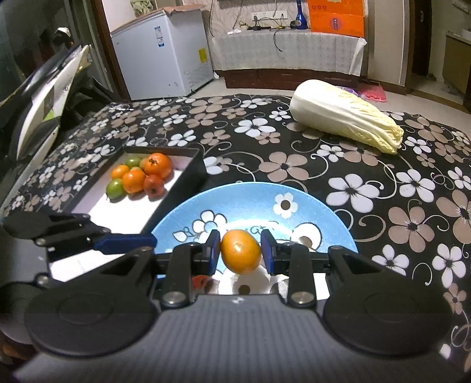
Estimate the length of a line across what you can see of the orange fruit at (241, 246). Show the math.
Actual size ≈ 2.9 cm
Endpoints: (241, 229), (241, 275)
Size in the image = 275 − 229 = 46 px
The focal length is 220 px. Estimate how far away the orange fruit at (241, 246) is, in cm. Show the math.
Depth = focal length × actual size / size in the image = 220 × 2.9 / 46 = 13.9 cm
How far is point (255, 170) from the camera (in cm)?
31.2
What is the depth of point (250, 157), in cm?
33.6
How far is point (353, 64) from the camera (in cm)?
125.7
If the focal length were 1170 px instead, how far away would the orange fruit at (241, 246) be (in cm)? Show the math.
Depth = focal length × actual size / size in the image = 1170 × 2.9 / 46 = 73.8 cm
